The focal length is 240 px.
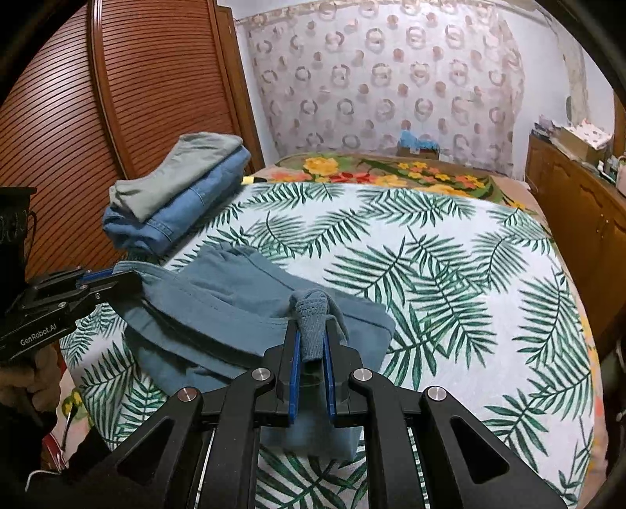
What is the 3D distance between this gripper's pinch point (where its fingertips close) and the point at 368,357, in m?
0.054

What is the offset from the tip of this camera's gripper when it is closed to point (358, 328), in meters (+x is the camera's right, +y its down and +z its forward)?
(0.034, 0.008, 0.046)

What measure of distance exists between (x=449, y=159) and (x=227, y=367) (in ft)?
6.796

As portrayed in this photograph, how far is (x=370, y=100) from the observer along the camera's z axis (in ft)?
5.118

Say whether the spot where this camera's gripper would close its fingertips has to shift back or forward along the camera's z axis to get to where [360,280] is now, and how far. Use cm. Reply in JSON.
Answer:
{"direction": "forward", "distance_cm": 9.6}

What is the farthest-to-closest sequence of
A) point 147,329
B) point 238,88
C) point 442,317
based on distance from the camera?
point 238,88 > point 442,317 > point 147,329

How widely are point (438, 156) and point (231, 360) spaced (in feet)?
6.058

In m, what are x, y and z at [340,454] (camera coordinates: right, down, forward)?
(0.017, 0.111, 0.114)

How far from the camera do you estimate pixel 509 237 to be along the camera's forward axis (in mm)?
230

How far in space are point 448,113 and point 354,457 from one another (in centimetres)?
206.5

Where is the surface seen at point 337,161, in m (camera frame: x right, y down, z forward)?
(0.142, -0.586, 1.259)

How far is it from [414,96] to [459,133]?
448 millimetres

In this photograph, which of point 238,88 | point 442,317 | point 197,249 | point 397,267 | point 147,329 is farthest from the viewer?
point 238,88

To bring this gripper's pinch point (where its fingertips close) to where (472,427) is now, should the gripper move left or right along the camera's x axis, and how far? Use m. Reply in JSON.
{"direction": "right", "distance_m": 0.044}

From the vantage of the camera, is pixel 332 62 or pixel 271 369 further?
pixel 332 62

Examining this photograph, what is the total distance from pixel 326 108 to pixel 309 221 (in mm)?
1903

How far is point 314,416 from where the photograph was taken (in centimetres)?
12.6

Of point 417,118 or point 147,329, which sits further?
point 417,118

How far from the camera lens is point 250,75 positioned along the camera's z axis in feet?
5.388

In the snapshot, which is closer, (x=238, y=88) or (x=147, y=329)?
(x=147, y=329)

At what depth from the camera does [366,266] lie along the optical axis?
237 millimetres

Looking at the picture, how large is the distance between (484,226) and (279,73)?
2.164m

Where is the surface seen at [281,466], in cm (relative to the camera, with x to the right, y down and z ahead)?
(-1.8, 12.2, 11.3)

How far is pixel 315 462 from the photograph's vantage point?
114mm

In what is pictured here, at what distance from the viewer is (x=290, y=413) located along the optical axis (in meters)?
0.064

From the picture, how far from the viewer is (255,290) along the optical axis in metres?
0.218

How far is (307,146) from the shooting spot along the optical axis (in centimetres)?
203.0
